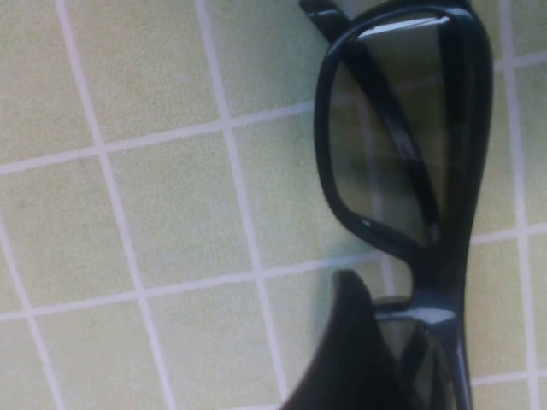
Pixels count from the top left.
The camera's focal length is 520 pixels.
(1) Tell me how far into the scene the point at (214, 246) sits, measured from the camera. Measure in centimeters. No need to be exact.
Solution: The camera is 19 cm from the point at (214, 246).
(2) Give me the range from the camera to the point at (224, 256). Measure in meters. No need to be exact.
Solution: The depth is 0.19 m.
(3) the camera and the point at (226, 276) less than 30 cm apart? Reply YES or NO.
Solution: YES.
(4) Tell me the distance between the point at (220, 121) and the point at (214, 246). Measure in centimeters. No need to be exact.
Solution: Somewhere around 4 cm.
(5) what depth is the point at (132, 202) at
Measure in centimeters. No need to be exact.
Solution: 18 cm, roughly.
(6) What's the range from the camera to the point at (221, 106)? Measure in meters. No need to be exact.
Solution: 0.17 m or so.
